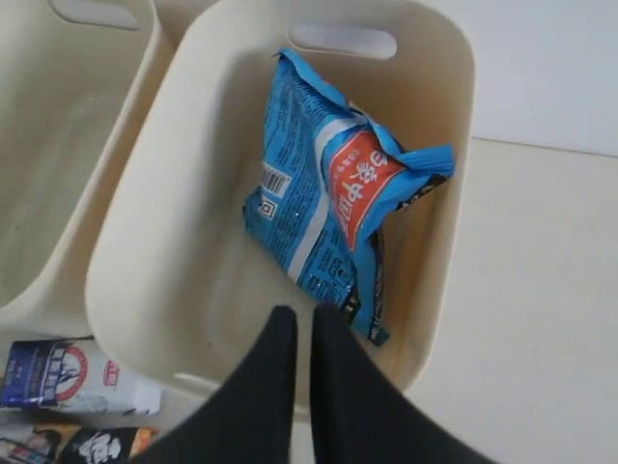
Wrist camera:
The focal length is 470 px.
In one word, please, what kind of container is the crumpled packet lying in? Bin
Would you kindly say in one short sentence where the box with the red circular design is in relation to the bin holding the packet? The box is next to the bin, at its lower left in the view.
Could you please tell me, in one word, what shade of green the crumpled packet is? Blue
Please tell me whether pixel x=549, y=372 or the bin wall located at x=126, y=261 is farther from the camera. pixel x=549, y=372
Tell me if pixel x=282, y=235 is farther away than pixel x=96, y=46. no
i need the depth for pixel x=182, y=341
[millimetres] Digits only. 326
